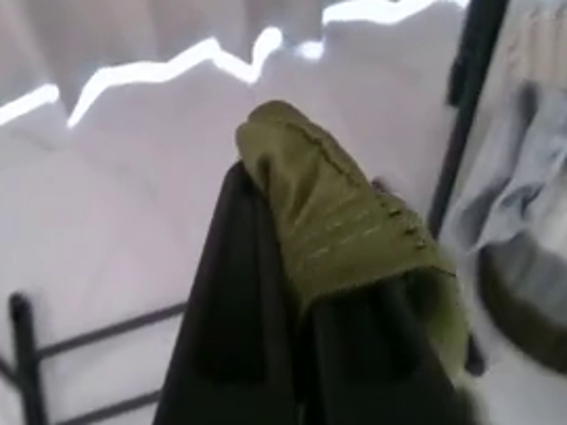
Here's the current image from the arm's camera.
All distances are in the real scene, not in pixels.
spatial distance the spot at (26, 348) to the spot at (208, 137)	575 mm.
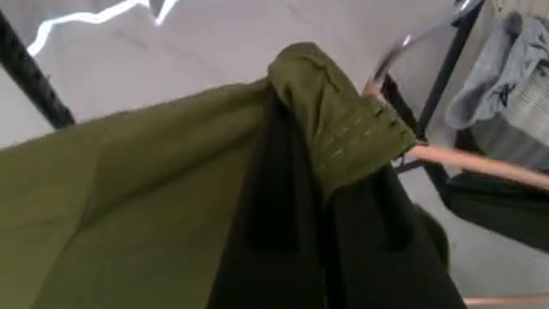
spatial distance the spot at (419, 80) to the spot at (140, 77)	784 mm.
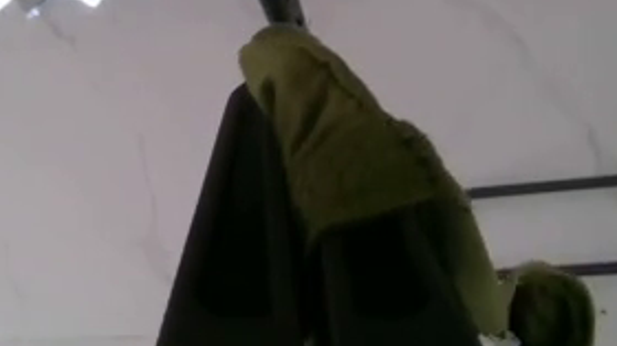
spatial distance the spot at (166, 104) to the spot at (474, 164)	611 mm.
